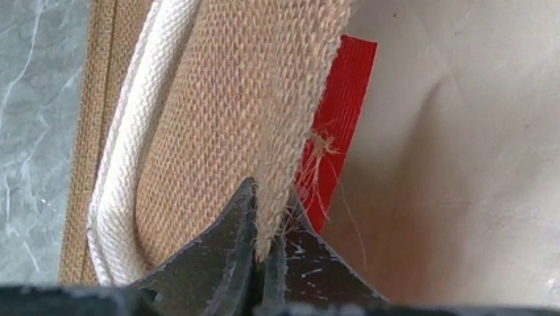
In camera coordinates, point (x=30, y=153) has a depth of 363 millimeters.
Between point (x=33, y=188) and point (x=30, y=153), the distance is 23 millimeters.
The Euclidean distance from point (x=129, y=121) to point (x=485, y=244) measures 141 millimeters.
